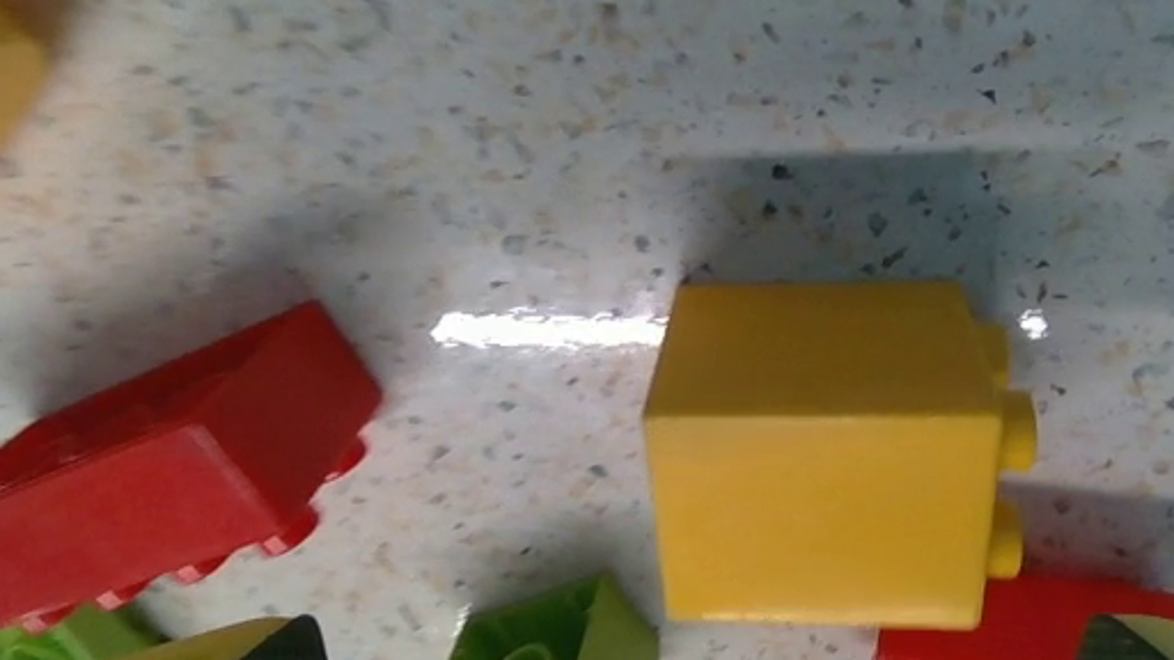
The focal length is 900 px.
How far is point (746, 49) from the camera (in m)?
0.108
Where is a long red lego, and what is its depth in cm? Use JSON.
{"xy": [157, 468], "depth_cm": 11.0}
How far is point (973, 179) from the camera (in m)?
0.113
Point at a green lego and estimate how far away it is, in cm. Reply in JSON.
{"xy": [42, 651], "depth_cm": 16.1}
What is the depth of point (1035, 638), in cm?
12.5
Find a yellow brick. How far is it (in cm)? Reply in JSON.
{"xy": [822, 452], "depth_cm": 9.7}
